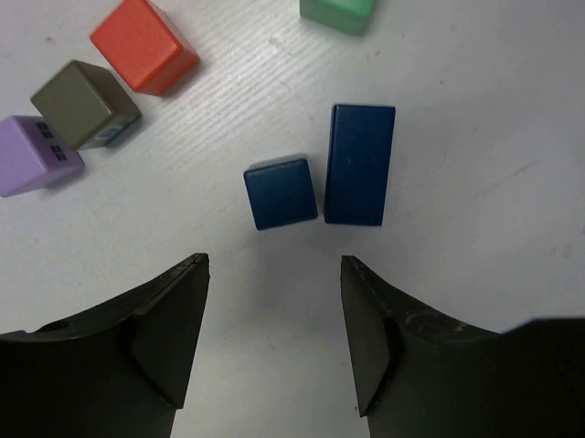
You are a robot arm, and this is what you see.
Starting your eye at the dark blue cube near [362, 130] in the image and moving it to the red cube near [137, 38], does your gaze move left or right?
1: right
2: left
2
Bucketing x into two bins where bin 0 is the left half, which does the red cube near [137, 38] fall in, column 0 or column 1?
1: column 0
2: column 1
1
With image rows numbered from the top starting at zero, is the row number of the light purple cube near [37, 159] larger than that of the red cube near [137, 38]?
1: yes
2: no
1
If the light purple cube near [37, 159] were shoved sideways into the dark blue cube near [362, 130], which side of the light purple cube near [37, 159] would take the hit, right or left, as the camera sees it?
1: right
2: left
1
